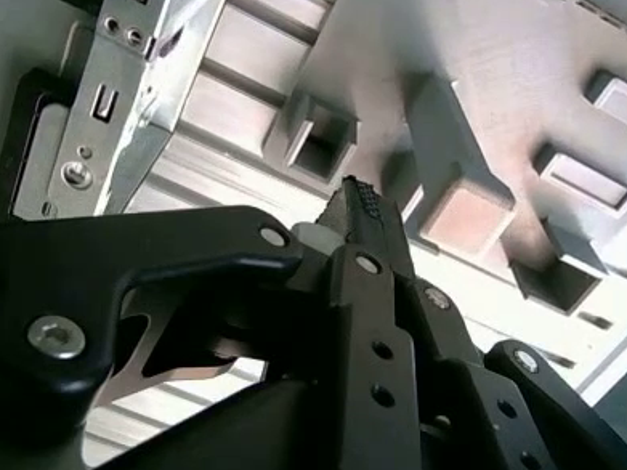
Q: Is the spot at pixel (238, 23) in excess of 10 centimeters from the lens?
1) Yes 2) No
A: 1
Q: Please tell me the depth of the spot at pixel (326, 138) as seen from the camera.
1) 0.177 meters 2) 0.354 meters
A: 2
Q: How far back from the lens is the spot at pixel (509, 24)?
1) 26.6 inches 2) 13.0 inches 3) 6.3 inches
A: 2
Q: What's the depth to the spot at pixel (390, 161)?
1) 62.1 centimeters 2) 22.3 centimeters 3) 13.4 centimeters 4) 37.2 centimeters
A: 4
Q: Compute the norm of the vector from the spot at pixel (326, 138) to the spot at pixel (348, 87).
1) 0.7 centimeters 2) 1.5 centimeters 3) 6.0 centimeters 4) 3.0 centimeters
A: 4
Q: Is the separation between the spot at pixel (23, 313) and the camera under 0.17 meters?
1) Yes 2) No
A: 1
